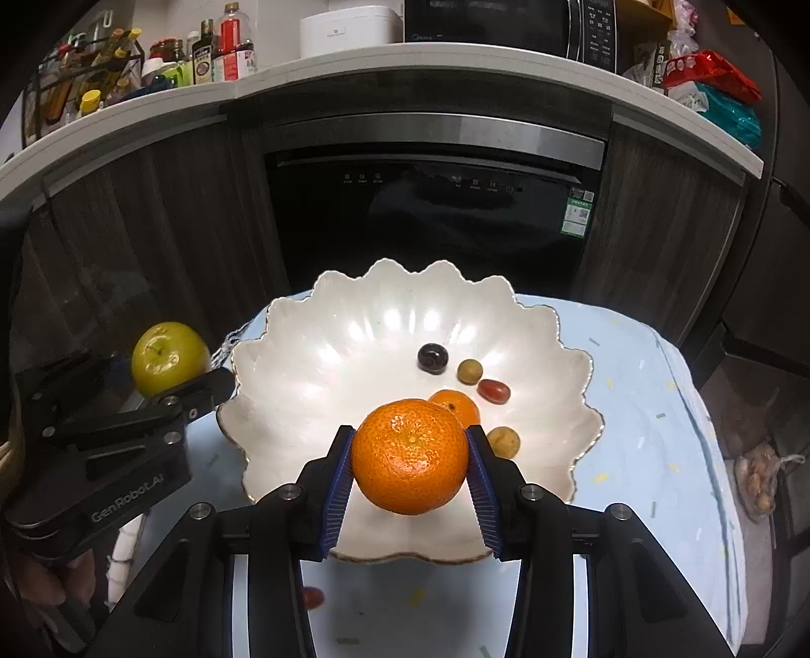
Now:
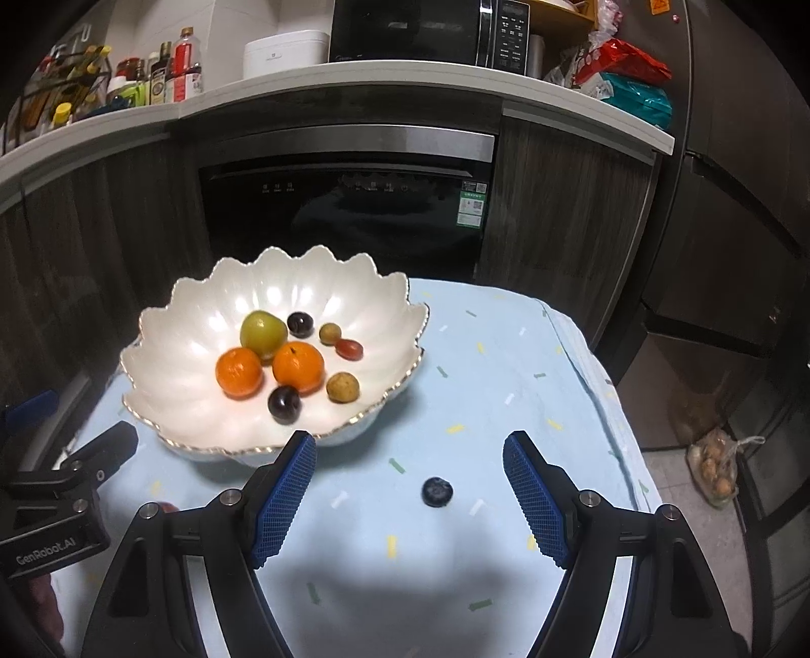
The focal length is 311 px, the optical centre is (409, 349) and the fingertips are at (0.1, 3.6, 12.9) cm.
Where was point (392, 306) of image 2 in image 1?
[538, 342]
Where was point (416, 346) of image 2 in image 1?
[588, 406]
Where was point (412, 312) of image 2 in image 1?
[572, 359]
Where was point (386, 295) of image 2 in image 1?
[528, 328]
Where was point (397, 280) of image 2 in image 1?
[543, 315]
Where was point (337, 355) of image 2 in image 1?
[481, 397]
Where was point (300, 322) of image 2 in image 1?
[436, 356]
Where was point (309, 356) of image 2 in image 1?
[466, 410]
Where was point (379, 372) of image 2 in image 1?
[537, 422]
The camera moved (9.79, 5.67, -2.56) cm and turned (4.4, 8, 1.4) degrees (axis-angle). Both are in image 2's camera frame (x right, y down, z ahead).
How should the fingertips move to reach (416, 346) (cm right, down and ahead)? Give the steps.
Same point in image 1: (588, 406)
Lens distortion: too large to triangulate
Depth by eye ~ 24.1 cm
Right of the camera = (x - centre x) * depth / focal length = (416 - 409) * 24.1 / 311 = 0.5 cm
Down from the camera = (y - centre y) * depth / focal length = (346 - 349) * 24.1 / 311 = -0.2 cm
Offset = (right, down, depth) - fingertips = (0.5, -0.2, 24.1) - (0.1, 3.6, 12.9) = (0.4, -3.8, 11.2) cm
Is that point where the fingertips would close? no
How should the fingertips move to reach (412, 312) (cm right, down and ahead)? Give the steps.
Same point in image 1: (572, 359)
Lens distortion: too large to triangulate
Depth by eye ~ 27.7 cm
Right of the camera = (x - centre x) * depth / focal length = (412 - 409) * 27.7 / 311 = 0.3 cm
Down from the camera = (y - centre y) * depth / focal length = (312 - 349) * 27.7 / 311 = -3.3 cm
Offset = (right, down, depth) - fingertips = (0.3, -3.3, 27.7) - (0.1, 3.6, 12.9) = (0.2, -6.9, 14.8) cm
Is that point where the fingertips would close? no
